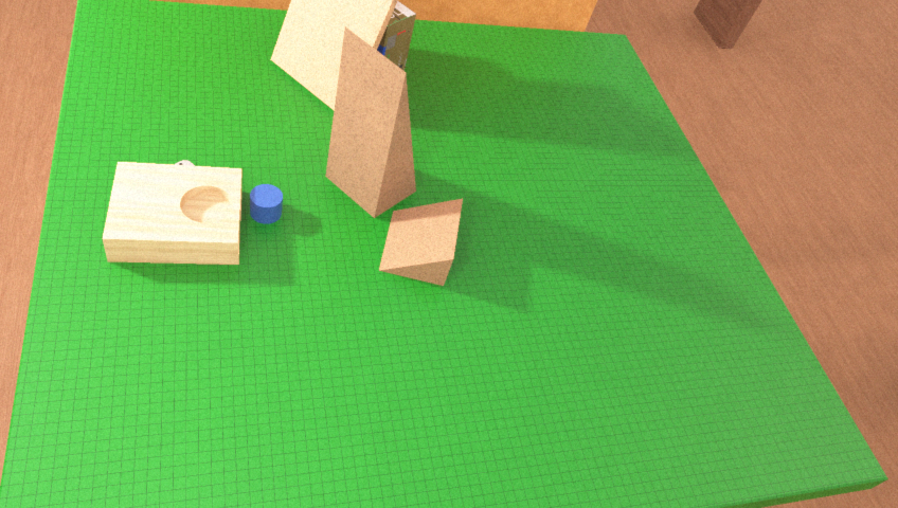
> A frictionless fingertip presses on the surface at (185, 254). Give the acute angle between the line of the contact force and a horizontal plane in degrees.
Roughly 0°
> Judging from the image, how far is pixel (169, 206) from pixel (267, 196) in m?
Roughly 0.096 m
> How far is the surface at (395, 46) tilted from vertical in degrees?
Roughly 0°
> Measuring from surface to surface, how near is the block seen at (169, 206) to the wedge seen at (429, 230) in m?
Roughly 0.140 m
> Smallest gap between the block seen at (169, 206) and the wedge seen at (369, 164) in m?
Roughly 0.094 m
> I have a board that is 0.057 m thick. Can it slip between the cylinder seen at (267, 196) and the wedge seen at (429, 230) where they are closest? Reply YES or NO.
YES
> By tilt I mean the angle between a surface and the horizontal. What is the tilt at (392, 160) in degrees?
Roughly 89°
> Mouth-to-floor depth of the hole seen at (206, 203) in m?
Roughly 0.014 m
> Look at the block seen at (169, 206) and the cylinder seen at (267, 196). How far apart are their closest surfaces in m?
Roughly 0.009 m
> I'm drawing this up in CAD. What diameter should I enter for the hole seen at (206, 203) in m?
Roughly 0.049 m
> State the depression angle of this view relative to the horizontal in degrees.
Roughly 49°
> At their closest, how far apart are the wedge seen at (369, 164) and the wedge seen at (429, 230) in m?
Roughly 0.005 m
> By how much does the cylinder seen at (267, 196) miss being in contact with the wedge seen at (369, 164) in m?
Roughly 0.070 m
